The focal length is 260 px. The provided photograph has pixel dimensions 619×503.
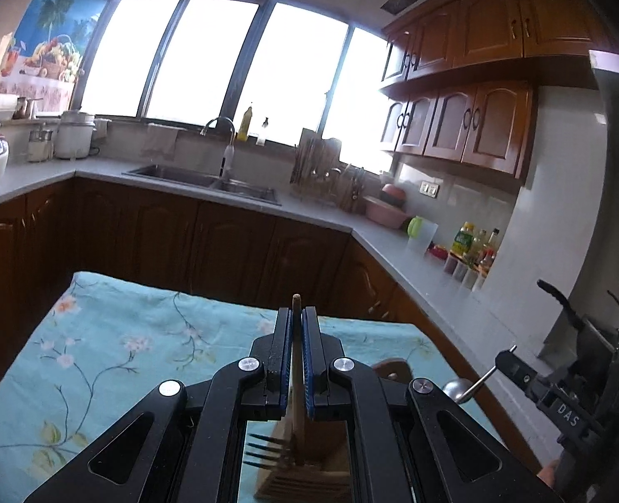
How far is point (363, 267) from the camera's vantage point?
1.044m

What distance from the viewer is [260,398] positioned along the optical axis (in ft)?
0.224

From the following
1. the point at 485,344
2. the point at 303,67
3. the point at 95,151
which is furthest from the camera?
the point at 303,67

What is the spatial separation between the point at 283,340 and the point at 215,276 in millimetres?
1168

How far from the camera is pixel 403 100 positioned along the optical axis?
1395 millimetres

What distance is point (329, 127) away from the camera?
5.604ft

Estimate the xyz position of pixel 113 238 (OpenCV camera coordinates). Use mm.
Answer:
(-943, -62, 979)

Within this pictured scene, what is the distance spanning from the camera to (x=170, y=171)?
1312mm

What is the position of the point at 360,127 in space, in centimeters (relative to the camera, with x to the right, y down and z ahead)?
(38.8, -92.3, 174.0)

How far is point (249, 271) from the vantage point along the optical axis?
1.202 metres

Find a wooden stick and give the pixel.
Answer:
(296, 364)

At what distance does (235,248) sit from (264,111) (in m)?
1.033

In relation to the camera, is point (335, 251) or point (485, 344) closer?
point (485, 344)

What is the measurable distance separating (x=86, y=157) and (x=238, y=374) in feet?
5.981

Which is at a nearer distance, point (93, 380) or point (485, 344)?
point (93, 380)

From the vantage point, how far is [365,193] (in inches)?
63.93

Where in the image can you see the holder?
[306,483]

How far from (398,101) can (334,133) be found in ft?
1.734

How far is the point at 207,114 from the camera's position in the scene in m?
1.495
